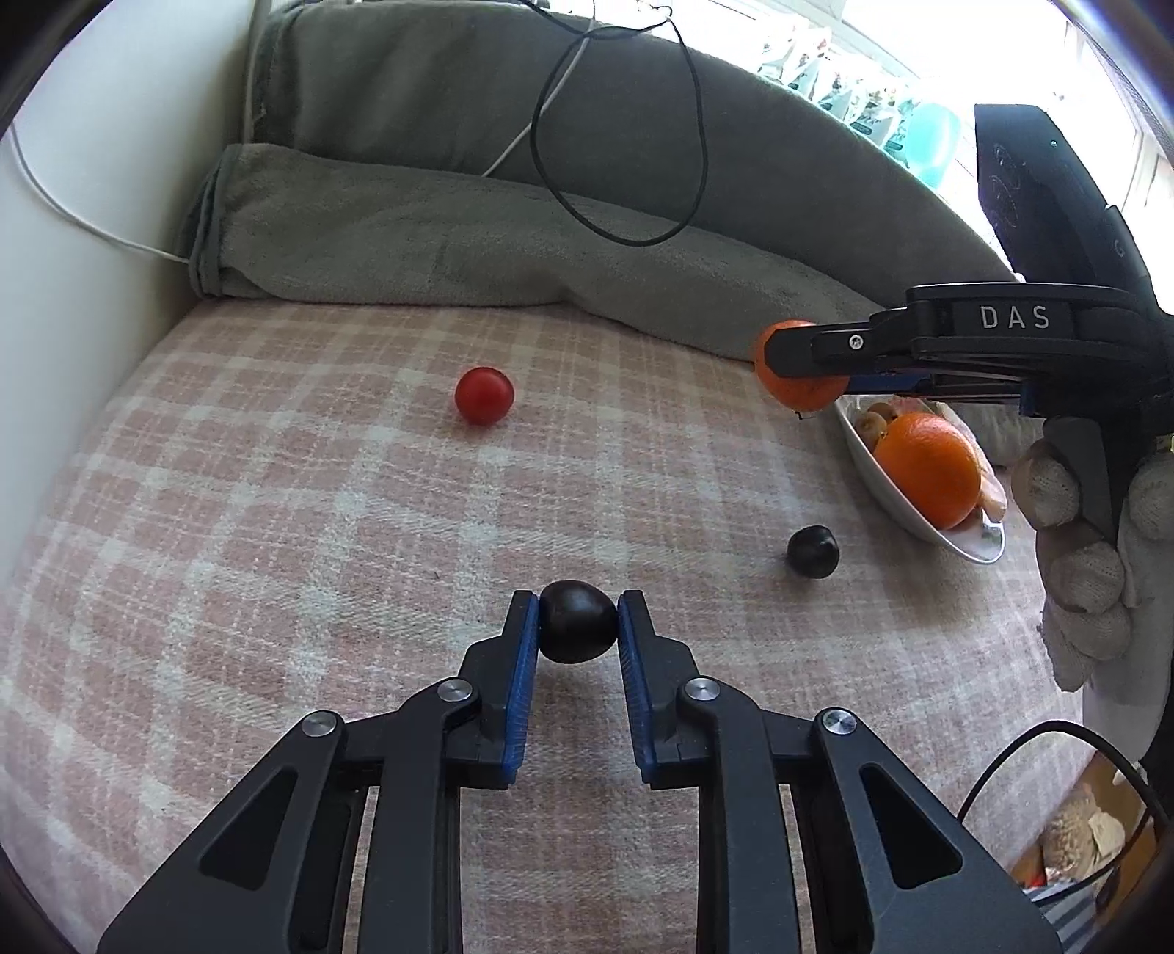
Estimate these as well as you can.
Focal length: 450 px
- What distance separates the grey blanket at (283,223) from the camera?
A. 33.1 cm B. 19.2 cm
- B
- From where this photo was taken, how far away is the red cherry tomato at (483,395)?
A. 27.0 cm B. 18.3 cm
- B
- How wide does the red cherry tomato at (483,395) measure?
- 2.5 cm
